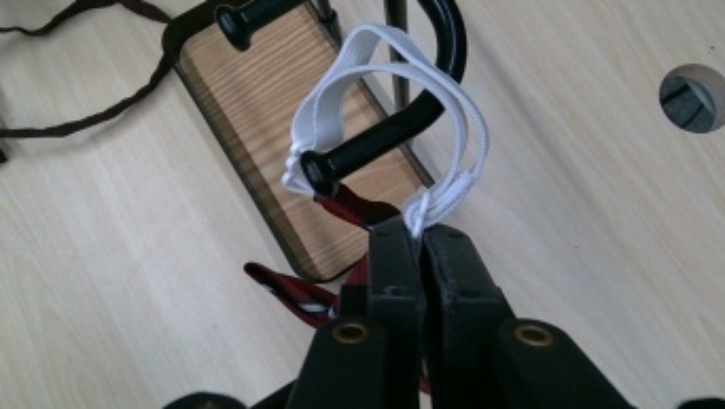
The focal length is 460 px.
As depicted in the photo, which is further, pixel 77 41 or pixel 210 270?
pixel 77 41

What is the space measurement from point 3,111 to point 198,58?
0.483 feet

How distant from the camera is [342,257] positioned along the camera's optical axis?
288 mm

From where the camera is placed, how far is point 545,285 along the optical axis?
0.29 meters

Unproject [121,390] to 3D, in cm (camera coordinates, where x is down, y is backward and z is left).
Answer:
(12.0, -29.1, 15.4)

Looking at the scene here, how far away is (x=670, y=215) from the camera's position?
0.30 metres

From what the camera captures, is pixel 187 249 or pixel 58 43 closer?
pixel 187 249

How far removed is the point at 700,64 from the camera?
1.028 feet

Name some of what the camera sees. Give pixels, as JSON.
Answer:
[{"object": "red tie", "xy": [285, 289]}]

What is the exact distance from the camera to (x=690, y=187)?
0.978 feet

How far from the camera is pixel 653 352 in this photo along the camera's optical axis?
28.1 centimetres

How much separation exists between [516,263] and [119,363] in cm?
26.4

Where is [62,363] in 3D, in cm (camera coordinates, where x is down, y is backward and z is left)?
(10.4, -29.6, 19.5)

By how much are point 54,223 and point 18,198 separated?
3.3 cm

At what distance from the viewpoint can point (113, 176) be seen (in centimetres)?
31.7

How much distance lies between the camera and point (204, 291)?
0.30 meters

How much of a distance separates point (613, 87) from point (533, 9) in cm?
7.8
